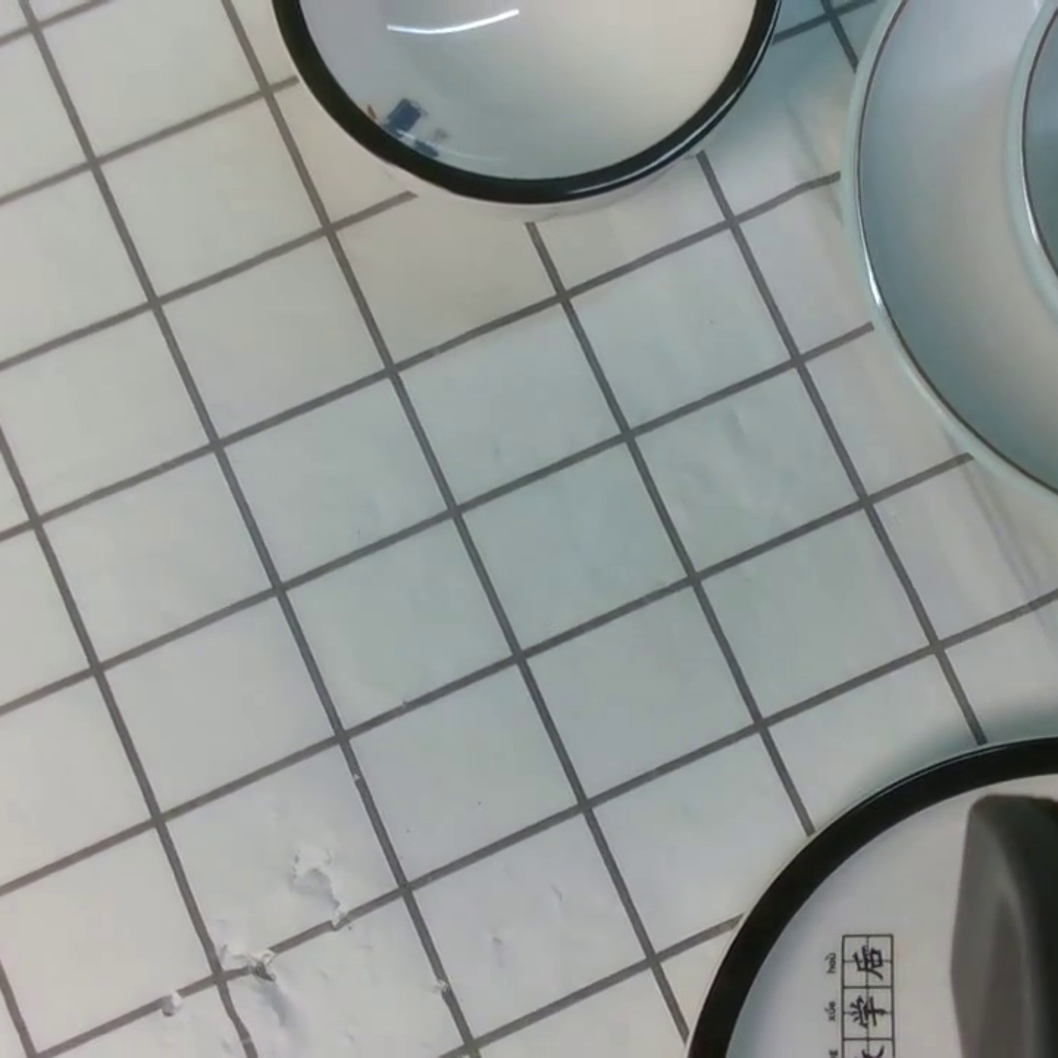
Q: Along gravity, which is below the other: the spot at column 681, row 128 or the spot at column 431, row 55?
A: The spot at column 431, row 55.
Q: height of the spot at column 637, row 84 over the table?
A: 1.1 in.
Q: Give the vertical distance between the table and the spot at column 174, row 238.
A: 0.0 in.
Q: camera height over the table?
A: 12.8 in.
